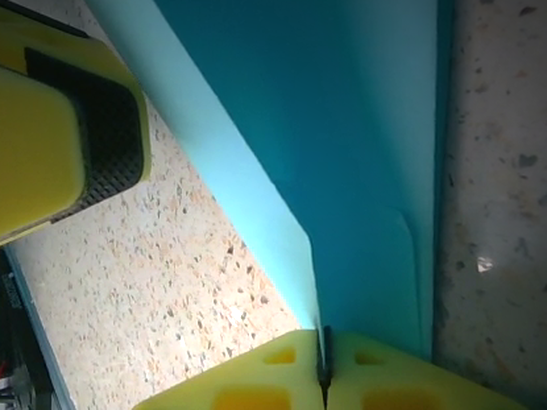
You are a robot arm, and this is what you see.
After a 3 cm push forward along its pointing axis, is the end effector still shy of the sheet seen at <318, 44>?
Nope.

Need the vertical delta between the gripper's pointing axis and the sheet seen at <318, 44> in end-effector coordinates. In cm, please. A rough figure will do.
Up 5 cm.

